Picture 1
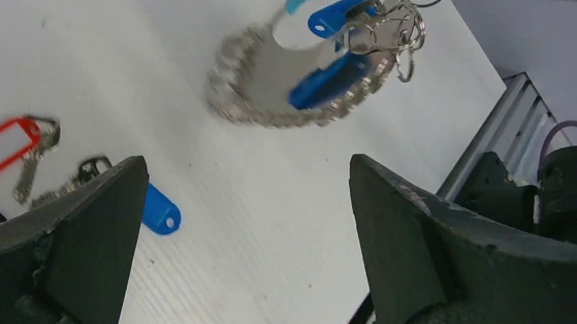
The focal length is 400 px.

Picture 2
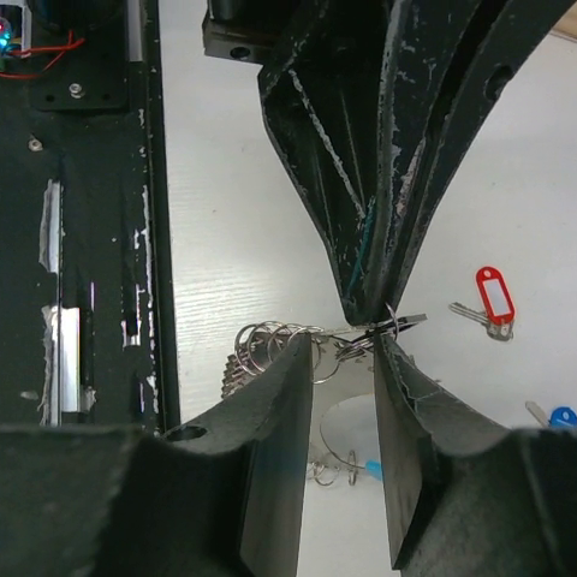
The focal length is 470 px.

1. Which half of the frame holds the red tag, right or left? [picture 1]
left
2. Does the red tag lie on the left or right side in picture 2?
right
